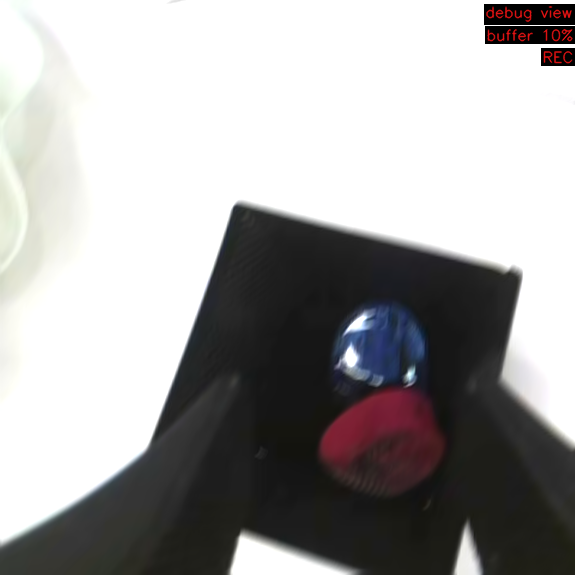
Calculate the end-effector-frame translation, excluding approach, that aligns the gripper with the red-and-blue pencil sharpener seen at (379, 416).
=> 0.6 cm right, 0.2 cm down
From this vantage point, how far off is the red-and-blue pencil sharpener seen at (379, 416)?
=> 11.6 cm
